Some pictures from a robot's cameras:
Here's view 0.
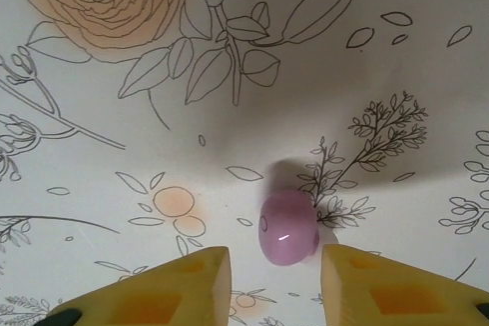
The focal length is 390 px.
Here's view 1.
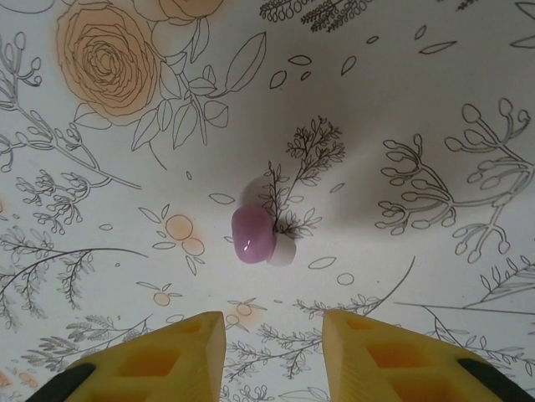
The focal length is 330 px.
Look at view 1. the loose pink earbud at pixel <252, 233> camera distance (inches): 4.4
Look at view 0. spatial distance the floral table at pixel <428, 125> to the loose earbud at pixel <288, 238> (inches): 1.8
